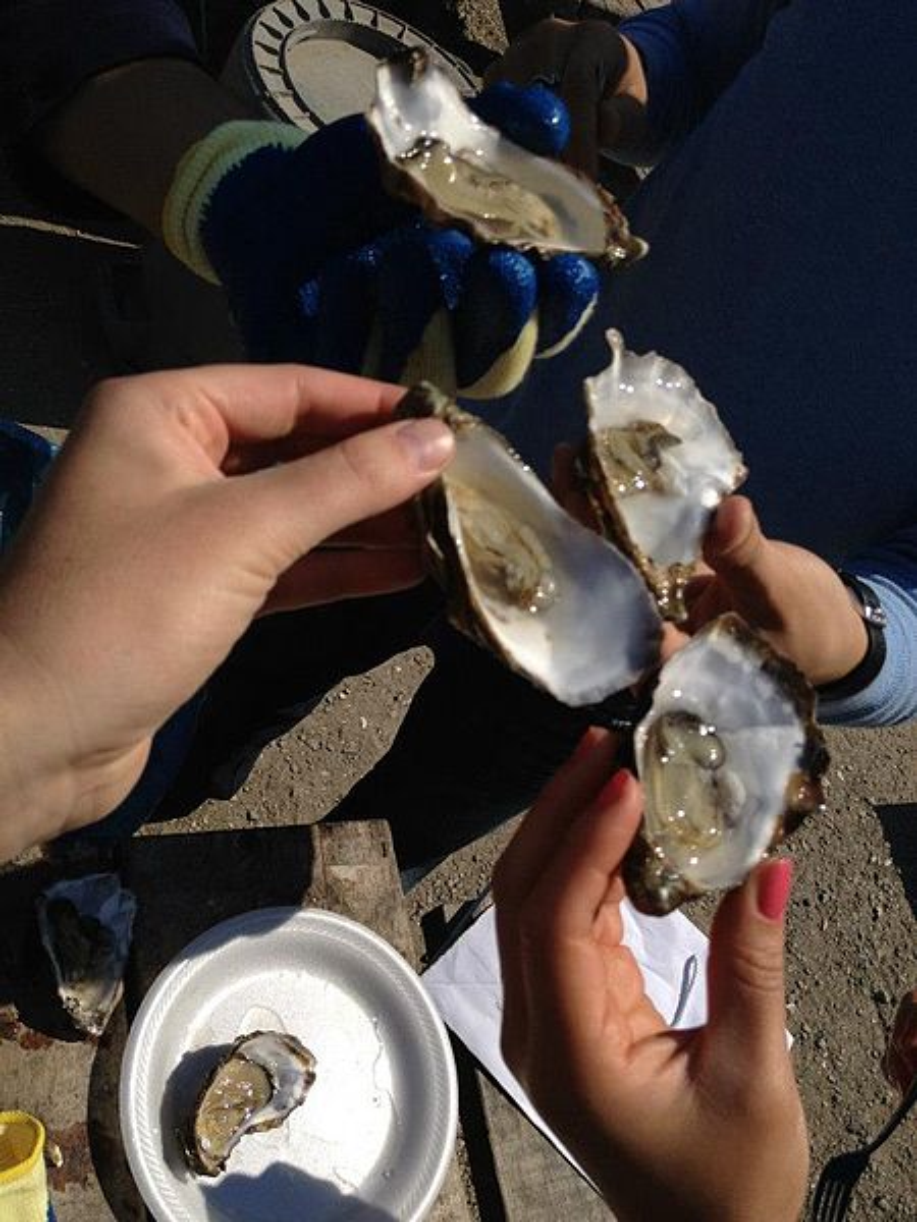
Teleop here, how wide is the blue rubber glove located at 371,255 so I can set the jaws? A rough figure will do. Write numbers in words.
twelve centimetres
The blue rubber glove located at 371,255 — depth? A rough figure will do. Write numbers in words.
sixty-eight centimetres
